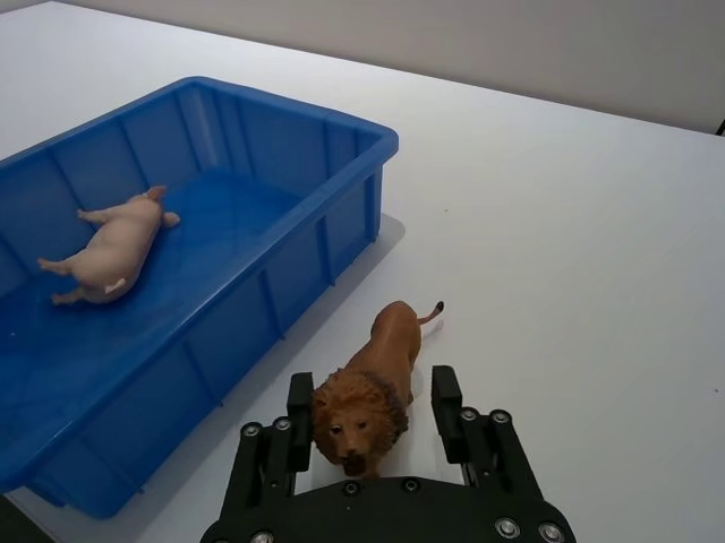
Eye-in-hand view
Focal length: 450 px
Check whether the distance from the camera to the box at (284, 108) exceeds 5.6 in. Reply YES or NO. YES
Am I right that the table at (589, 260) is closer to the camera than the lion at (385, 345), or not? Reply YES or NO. NO
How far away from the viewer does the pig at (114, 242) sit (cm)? around 25.8 cm
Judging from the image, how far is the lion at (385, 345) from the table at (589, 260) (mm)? around 178 mm
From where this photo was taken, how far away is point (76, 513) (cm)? around 18.5 cm
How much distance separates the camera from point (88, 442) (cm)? around 15.3 cm
